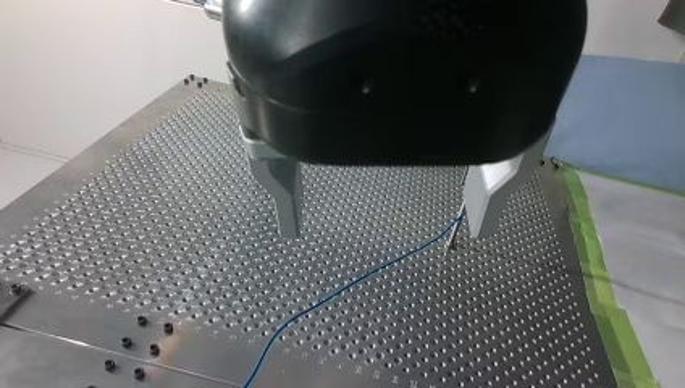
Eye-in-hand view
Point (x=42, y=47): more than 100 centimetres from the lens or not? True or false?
True
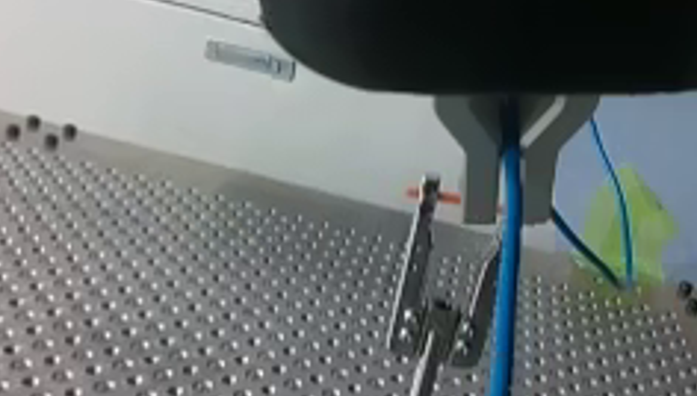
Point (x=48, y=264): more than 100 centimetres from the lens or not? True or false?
False
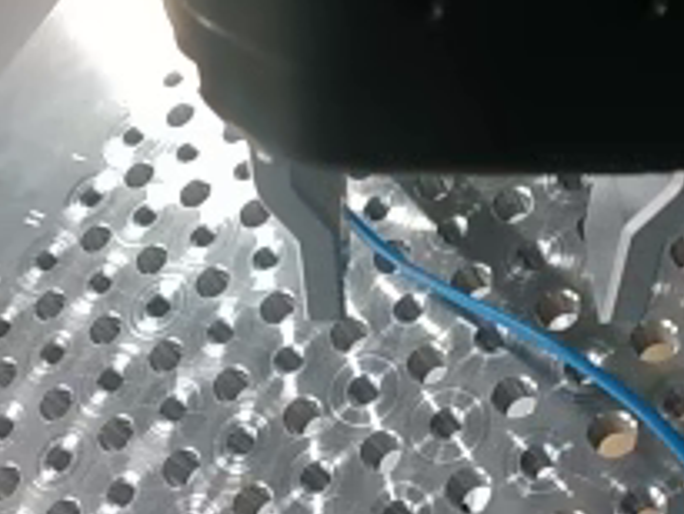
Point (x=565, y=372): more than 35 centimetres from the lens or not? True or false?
False
